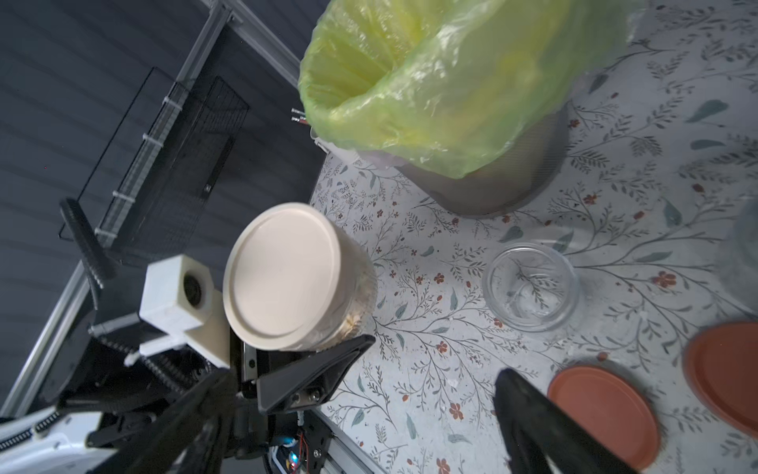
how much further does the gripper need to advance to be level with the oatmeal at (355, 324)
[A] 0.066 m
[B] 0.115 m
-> A
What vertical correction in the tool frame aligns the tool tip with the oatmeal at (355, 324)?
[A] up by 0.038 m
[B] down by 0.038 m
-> B
